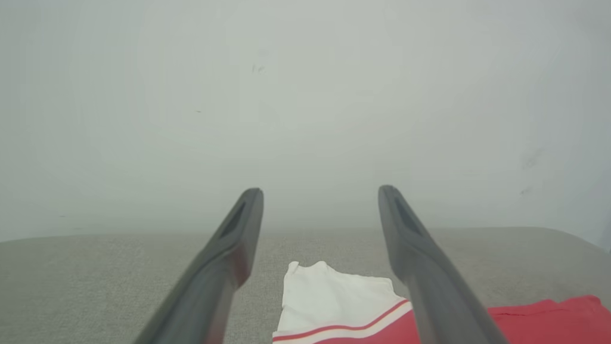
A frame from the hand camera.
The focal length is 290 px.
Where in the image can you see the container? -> not in view
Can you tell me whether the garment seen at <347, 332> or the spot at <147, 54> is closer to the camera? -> the garment seen at <347, 332>
